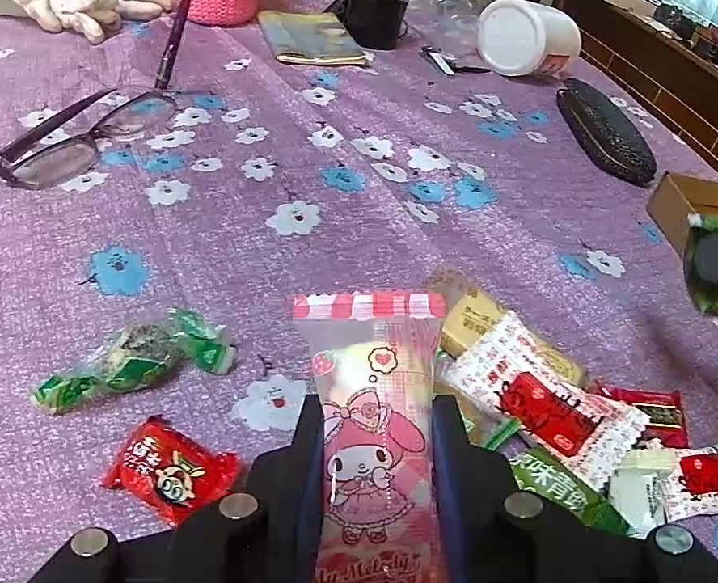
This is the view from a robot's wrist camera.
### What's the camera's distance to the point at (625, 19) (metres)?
1.017 metres

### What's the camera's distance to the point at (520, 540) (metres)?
0.072 metres

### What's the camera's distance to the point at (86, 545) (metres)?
0.067 metres

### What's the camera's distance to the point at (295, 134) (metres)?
0.283 metres

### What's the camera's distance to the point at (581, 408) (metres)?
0.163 metres

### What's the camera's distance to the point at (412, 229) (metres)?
0.246 metres

